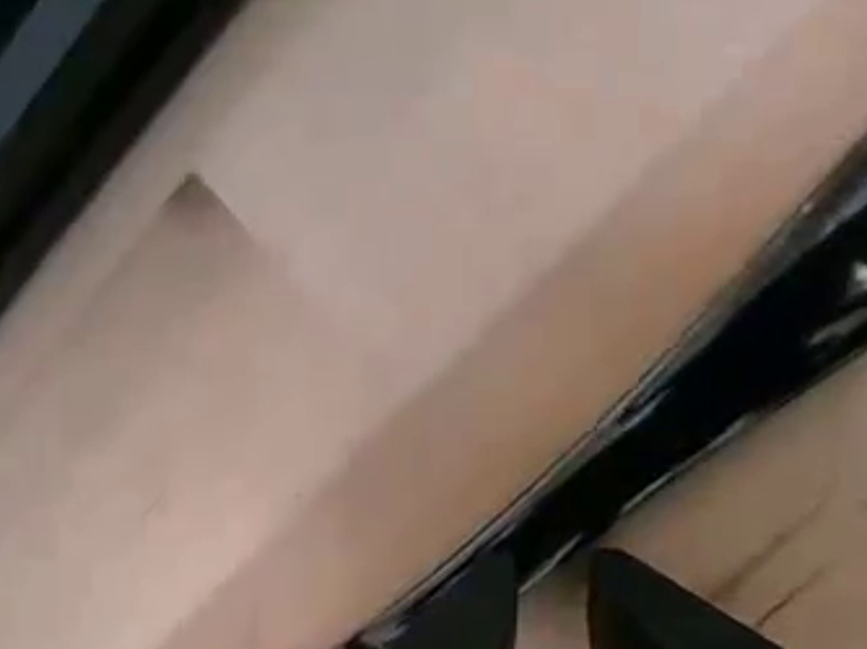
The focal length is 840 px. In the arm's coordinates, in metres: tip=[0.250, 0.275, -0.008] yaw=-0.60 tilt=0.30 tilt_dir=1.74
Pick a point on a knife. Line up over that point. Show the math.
Knife: at (863, 221)
Where the gripper would land: (557, 595)
Error right in the image ≈ 0.033 m
Error up in the image ≈ 0.046 m
Image right, in the arm's axes = (cos(yaw), sin(yaw)) = (cos(-0.60), sin(-0.60)) = (0.825, -0.565)
Image up, in the arm's axes = (-sin(yaw), cos(yaw)) = (0.565, 0.825)
Move = error right * image right + error up * image up = 0.033 * (0.825, -0.565) + 0.046 * (0.565, 0.825) = (0.053, 0.019) m
Target = tip + move = (0.250, 0.275) + (0.053, 0.019) = (0.303, 0.294) m
Distance to move = sqrt(0.053^2 + 0.019^2) = 0.056 m
Lined up before moving (within 0.02 m)? 0.056 >= 0.02, so no
